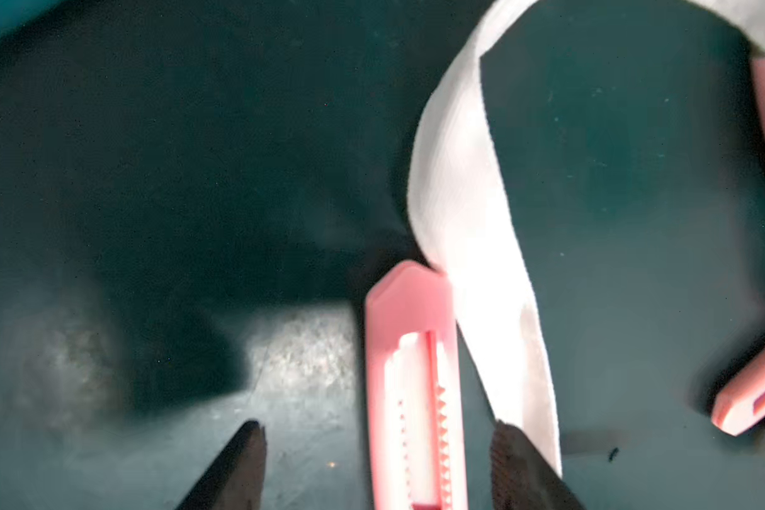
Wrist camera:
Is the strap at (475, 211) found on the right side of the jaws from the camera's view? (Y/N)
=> Y
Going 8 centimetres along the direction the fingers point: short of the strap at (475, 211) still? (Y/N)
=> N
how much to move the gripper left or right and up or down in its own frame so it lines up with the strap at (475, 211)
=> right: 2.5 centimetres; up: 3.7 centimetres
